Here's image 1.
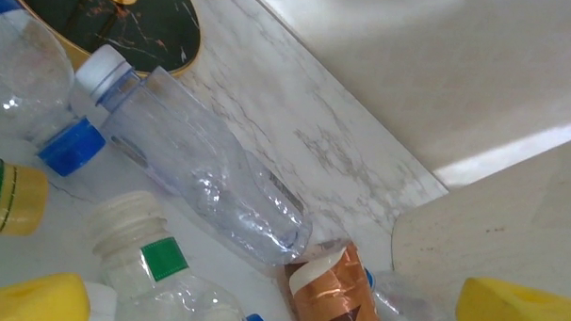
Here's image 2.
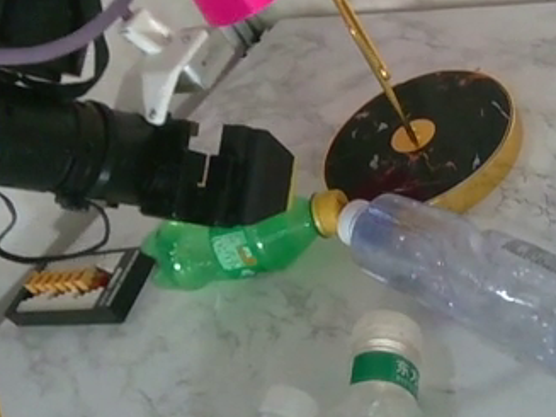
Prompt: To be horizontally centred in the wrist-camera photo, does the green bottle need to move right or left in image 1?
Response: right

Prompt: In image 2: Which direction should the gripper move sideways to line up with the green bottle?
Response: left

